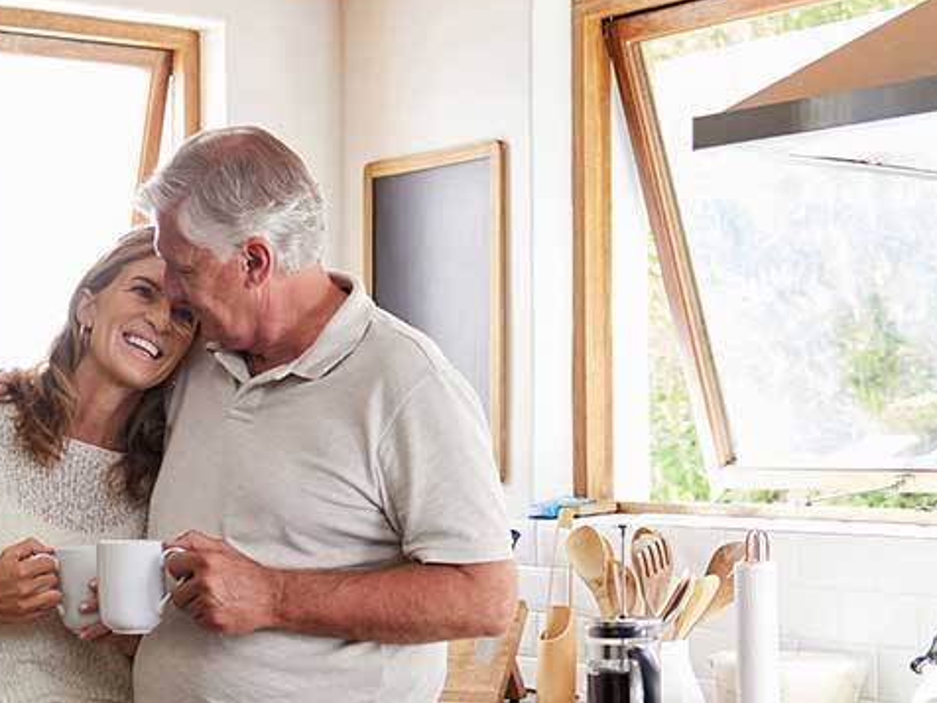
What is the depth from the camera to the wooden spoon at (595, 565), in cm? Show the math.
Edge pixels: (584, 523), (610, 618)
Actual span across the view ≈ 15.2 cm
Span in the image = √((610 − 584)² + (618 − 523)²) = 98 px
Focal length ≈ 2110 px
Depth = focal length × actual span / span in the image = 2110 × 15.2 / 98 = 327.3 cm
